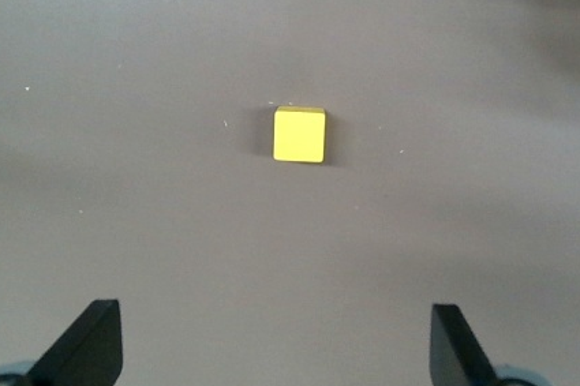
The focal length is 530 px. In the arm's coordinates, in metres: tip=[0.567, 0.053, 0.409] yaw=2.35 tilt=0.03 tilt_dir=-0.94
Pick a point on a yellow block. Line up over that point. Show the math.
Yellow block: at (299, 126)
Going straight down, the gripper lands at: (311, 143)
Error right in the image ≈ -0.012 m
Error up in the image ≈ 0.018 m
Image right, in the arm's axes = (cos(yaw), sin(yaw)) = (cos(2.35), sin(2.35)) = (-0.703, 0.711)
Image up, in the arm's axes = (-sin(yaw), cos(yaw)) = (-0.711, -0.703)
Move = error right × image right + error up × image up = -0.012 × (-0.703, 0.711) + 0.018 × (-0.711, -0.703) = (-0.004, -0.021) m
Goal = tip + move = (0.567, 0.053) + (-0.004, -0.021) = (0.563, 0.032) m
Distance to move = √((-0.004)² + (-0.021)²) = 0.021 m
Already lined up (within 0.02 m)? 0.021 ≥ 0.02, so no
